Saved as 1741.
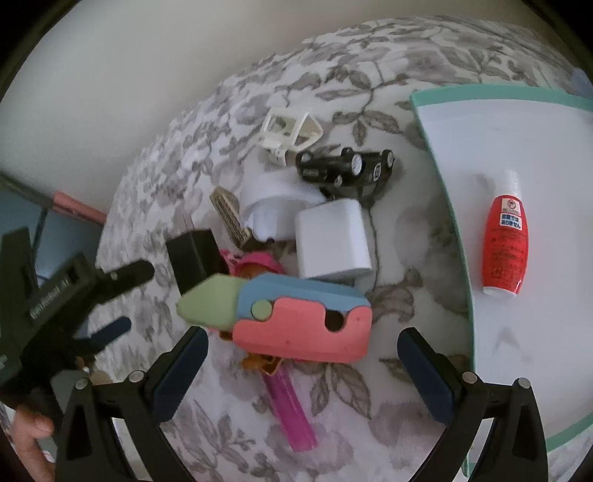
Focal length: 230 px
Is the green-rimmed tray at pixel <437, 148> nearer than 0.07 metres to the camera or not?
No.

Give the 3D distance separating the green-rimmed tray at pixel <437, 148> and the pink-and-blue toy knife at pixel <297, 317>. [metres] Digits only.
0.142

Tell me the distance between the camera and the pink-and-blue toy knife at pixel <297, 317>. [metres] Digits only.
0.108

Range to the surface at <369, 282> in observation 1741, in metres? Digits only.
0.131

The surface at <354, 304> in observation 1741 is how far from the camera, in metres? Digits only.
0.114

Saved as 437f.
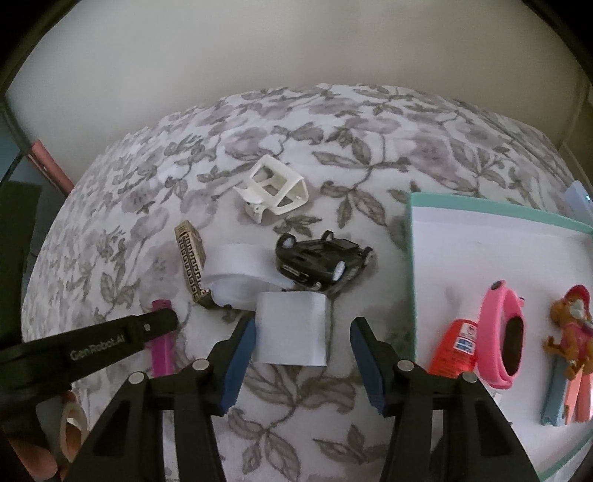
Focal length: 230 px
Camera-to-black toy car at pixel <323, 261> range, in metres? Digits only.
0.102

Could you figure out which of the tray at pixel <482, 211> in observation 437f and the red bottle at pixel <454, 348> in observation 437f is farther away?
tray

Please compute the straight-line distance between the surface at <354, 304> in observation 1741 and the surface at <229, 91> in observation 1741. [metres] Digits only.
0.411

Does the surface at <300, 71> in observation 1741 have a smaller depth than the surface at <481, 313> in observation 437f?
No.

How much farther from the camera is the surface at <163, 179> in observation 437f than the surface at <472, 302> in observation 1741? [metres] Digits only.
0.176

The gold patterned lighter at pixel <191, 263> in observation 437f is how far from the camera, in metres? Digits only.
0.159

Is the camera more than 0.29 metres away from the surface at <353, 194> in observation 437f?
No.

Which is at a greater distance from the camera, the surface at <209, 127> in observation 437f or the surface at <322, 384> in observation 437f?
surface at <209, 127> in observation 437f

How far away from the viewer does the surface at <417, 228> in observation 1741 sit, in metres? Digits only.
0.123

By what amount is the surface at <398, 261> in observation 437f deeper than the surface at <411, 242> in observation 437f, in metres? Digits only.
0.026

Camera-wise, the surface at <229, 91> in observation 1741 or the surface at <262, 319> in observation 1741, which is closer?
surface at <262, 319> in observation 1741

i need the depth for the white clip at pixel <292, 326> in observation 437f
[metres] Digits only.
0.119

